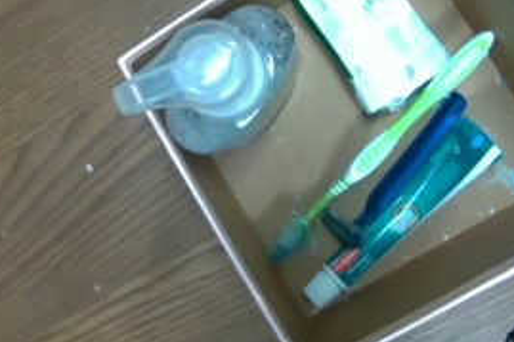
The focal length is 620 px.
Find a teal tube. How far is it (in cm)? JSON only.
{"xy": [465, 155], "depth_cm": 37.4}
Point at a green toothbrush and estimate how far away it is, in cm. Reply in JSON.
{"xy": [461, 65], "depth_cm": 35.4}
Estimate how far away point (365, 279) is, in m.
0.393
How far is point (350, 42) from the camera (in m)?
0.370
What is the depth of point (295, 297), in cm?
39.9
